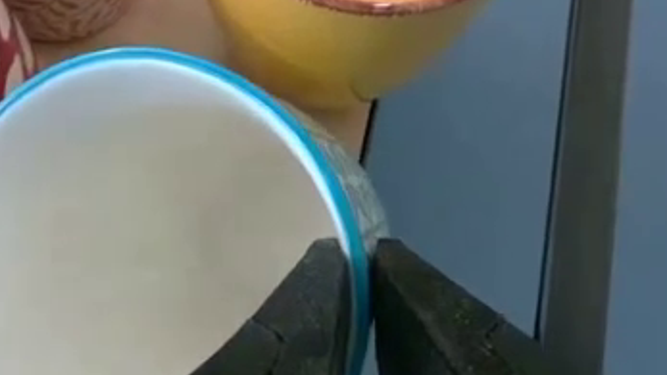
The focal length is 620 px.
depth at pixel (527, 250) = 27.3 cm
pixel (510, 83) z distance from camera = 28.4 cm
camera-to-pixel (654, 25) distance = 29.9 cm
distance camera to pixel (362, 241) = 9.9 cm
